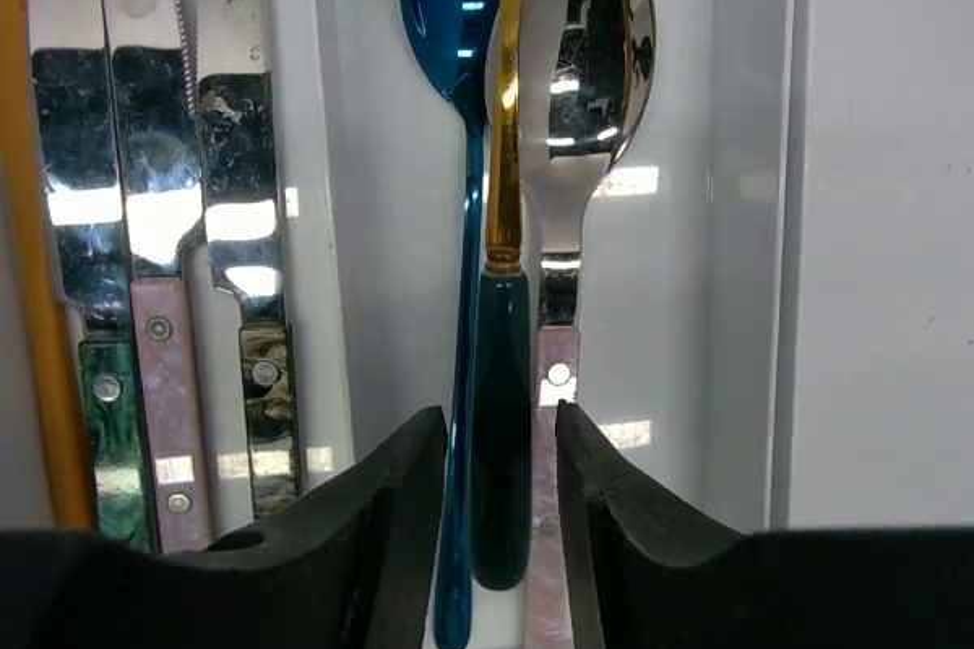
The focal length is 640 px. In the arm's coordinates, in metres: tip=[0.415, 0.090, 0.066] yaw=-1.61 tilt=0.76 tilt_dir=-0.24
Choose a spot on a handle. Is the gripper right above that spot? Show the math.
Handle: pixel (106, 365)
Spot straight below the gripper: (490, 402)
Error right in the picture ~ -0.094 m
Error up in the picture ~ 0.012 m
Picture right, in the arm's axes = (cos(yaw), sin(yaw)) = (cos(-1.61), sin(-1.61)) = (-0.039, -0.999)
Picture up, in the arm's axes = (-sin(yaw), cos(yaw)) = (0.999, -0.039)
Move = error right * picture right + error up * picture up = -0.094 * (-0.039, -0.999) + 0.012 * (0.999, -0.039) = (0.016, 0.093) m
New position = tip + move = (0.415, 0.090) + (0.016, 0.093) = (0.431, 0.183) m
Length of the move = sqrt(0.016**2 + 0.093**2) = 0.094 m
Lined up (within 0.02 m)? 0.094 >= 0.02, so no
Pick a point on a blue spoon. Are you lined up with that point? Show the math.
Blue spoon: pixel (448, 0)
Spot straight below the gripper: (490, 402)
Error right in the picture ~ -0.008 m
Error up in the picture ~ 0.097 m
Picture right, in the arm's axes = (cos(yaw), sin(yaw)) = (cos(-1.61), sin(-1.61)) = (-0.039, -0.999)
Picture up, in the arm's axes = (-sin(yaw), cos(yaw)) = (0.999, -0.039)
Move = error right * picture right + error up * picture up = -0.008 * (-0.039, -0.999) + 0.097 * (0.999, -0.039) = (0.097, 0.004) m
New position = tip + move = (0.415, 0.090) + (0.097, 0.004) = (0.512, 0.094) m
Length of the move = sqrt(0.097**2 + 0.004**2) = 0.097 m
Lined up (within 0.02 m)? 0.097 >= 0.02, so no
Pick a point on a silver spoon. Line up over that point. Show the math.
Silver spoon: pixel (590, 20)
Spot straight below the gripper: (490, 402)
Error right in the picture ~ 0.024 m
Error up in the picture ~ 0.092 m
Picture right, in the arm's axes = (cos(yaw), sin(yaw)) = (cos(-1.61), sin(-1.61)) = (-0.039, -0.999)
Picture up, in the arm's axes = (-sin(yaw), cos(yaw)) = (0.999, -0.039)
Move = error right * picture right + error up * picture up = 0.024 * (-0.039, -0.999) + 0.092 * (0.999, -0.039) = (0.091, -0.028) m
New position = tip + move = (0.415, 0.090) + (0.091, -0.028) = (0.506, 0.062) m
Length of the move = sqrt(0.091**2 + (-0.028)**2) = 0.095 m
Lined up already (within 0.02 m)? 0.095 >= 0.02, so no
